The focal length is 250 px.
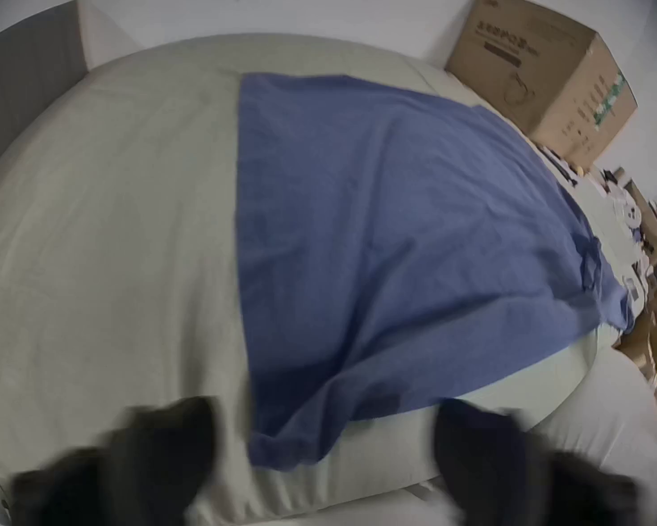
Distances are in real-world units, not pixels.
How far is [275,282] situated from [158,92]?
14.66 inches

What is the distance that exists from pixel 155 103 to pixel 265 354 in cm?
35.4

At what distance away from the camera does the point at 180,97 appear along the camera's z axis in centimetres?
26.0

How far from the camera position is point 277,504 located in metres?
0.092

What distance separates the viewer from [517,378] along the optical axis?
0.151 m

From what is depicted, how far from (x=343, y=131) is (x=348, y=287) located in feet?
0.613

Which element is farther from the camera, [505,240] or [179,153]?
[505,240]

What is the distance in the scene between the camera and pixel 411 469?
10.9 centimetres

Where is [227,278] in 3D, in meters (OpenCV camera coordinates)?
(-0.059, 0.008, 0.142)

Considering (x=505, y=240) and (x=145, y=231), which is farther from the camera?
(x=505, y=240)

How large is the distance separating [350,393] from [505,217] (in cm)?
25.8

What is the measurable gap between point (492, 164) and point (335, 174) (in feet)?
0.911

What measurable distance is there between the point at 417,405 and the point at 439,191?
0.195 metres

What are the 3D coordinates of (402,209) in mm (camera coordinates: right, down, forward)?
(61, -45, 203)

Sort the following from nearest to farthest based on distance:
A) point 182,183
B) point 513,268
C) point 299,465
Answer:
1. point 299,465
2. point 182,183
3. point 513,268

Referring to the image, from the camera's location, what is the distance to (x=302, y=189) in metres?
0.190

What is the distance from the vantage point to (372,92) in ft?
1.171

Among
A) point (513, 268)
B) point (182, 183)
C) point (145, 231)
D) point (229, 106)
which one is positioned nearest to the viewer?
point (145, 231)

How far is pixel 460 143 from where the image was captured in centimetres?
32.3

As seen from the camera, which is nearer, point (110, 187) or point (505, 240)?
point (110, 187)

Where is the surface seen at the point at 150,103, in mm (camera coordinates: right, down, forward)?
(-239, -225, 247)

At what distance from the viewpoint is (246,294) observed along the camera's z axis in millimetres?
140

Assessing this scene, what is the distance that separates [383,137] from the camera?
0.880 ft
